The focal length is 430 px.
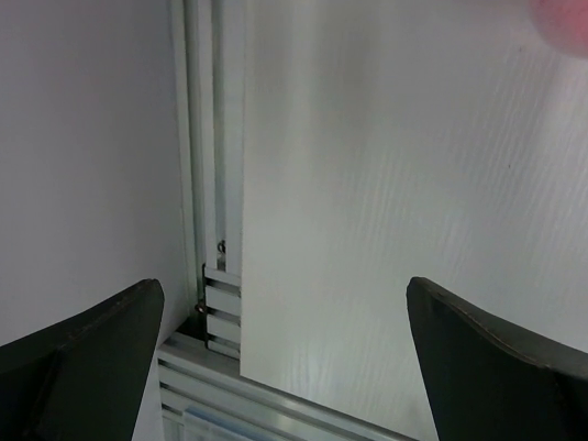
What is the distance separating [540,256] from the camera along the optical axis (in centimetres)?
22.5

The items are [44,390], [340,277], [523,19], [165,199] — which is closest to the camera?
[44,390]

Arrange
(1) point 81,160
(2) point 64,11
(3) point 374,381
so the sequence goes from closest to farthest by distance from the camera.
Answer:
(2) point 64,11 < (1) point 81,160 < (3) point 374,381

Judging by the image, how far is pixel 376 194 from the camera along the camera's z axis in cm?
24.4

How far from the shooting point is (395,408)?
30.2cm

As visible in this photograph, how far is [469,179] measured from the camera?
22.2 cm

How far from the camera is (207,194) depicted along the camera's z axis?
31.0 centimetres

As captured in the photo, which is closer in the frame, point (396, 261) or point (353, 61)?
point (353, 61)

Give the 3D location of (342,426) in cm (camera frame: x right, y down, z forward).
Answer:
(3.7, 15.9, 32.6)

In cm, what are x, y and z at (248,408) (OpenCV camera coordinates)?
(-3.8, 16.0, 35.9)

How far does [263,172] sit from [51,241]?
0.13 meters

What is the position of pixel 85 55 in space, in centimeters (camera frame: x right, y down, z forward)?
(-11.4, -9.0, 23.1)

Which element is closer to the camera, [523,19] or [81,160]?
[523,19]

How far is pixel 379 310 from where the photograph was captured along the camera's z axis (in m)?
0.27

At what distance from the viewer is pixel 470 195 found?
225mm

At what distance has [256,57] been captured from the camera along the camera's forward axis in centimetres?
23.8

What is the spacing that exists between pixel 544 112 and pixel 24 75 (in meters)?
0.24

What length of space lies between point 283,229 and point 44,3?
17.3 cm

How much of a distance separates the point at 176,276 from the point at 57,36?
199 mm

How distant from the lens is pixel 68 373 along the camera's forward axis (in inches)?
3.32

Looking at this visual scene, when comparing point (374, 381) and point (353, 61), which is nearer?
point (353, 61)

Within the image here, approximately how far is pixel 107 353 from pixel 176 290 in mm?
264

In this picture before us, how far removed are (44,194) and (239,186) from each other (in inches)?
4.54
